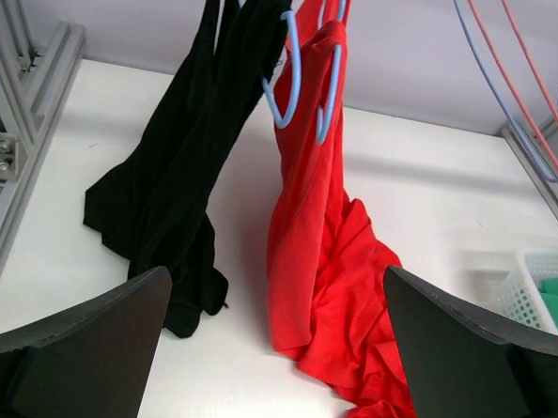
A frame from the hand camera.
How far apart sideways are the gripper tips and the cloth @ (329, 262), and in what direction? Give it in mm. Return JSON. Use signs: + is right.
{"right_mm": 73}
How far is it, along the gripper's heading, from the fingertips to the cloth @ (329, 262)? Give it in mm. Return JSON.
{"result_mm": 223}
